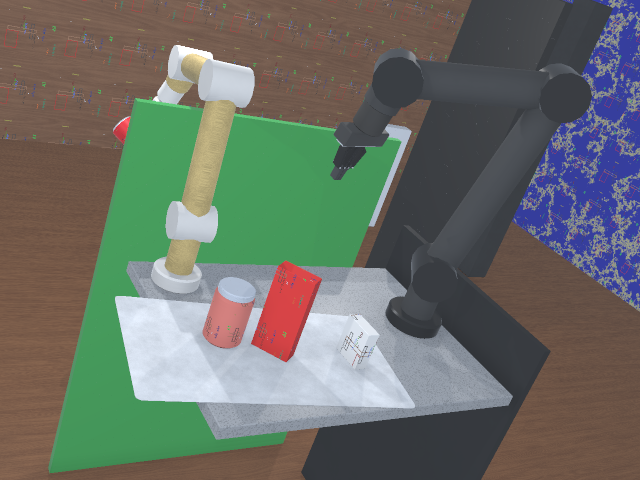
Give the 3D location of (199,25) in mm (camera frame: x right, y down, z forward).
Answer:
(-658, -1172, 4144)

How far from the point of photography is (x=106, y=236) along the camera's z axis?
1.78 meters

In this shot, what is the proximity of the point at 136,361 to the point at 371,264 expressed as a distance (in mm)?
2239

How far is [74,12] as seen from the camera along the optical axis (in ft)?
12.33

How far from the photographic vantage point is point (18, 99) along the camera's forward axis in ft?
12.58

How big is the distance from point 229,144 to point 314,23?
291.8cm

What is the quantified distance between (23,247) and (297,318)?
1.94 meters

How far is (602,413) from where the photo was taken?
11.109 feet

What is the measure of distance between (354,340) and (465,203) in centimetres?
40.5

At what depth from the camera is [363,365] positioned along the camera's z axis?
5.212 ft

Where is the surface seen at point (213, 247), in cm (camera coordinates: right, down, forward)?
(-27.4, 1.9, 195.0)

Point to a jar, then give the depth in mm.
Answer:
[229,312], 1454 mm

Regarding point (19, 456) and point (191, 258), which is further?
point (19, 456)

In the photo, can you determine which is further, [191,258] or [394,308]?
[394,308]

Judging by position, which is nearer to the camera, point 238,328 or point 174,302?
point 238,328

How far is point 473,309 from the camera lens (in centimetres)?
182.6

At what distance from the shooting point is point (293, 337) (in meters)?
1.50

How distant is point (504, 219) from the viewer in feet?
13.66
